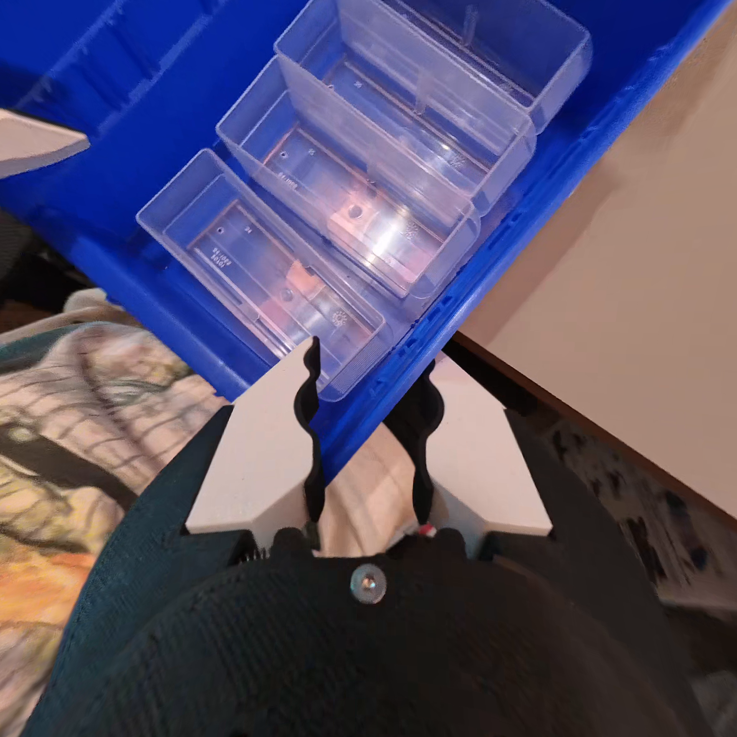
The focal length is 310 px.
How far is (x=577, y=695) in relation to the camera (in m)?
0.039

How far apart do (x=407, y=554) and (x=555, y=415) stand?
0.502 metres

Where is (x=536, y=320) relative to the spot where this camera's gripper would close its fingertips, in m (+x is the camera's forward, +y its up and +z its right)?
(0.054, 0.018, 0.112)

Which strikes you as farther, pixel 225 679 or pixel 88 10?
pixel 88 10

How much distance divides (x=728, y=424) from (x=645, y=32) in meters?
0.224

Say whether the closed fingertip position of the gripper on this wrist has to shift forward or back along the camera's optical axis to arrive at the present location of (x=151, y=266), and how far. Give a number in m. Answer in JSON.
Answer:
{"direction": "forward", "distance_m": 0.047}

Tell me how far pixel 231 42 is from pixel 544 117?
0.599 feet

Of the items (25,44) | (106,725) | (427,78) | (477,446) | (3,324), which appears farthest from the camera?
(3,324)

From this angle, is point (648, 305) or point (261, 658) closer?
point (261, 658)

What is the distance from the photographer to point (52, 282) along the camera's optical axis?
0.322 m

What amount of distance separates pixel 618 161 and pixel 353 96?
183 millimetres

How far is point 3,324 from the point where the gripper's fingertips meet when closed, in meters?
0.432

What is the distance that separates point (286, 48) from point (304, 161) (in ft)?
0.182

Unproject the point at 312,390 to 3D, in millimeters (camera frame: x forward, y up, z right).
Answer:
(106, -8, -19)

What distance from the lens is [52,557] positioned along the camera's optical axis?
0.426 feet

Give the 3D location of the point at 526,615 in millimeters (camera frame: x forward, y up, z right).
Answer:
(46, -37, 24)

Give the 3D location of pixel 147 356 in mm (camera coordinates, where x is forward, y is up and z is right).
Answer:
(213, 8, -152)

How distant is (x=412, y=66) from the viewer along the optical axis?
189mm

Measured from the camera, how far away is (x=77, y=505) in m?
0.139

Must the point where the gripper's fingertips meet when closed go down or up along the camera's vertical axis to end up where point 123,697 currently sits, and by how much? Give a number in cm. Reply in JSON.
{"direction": "down", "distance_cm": 5.6}

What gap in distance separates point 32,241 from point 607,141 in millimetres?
419

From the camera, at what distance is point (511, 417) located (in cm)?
8.9

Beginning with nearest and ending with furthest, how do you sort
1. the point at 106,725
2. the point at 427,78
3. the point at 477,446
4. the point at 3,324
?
the point at 106,725 → the point at 477,446 → the point at 427,78 → the point at 3,324

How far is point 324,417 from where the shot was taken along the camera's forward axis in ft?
0.582

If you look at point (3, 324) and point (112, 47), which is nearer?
point (112, 47)

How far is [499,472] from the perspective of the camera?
0.072 m

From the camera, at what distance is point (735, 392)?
19.7 centimetres
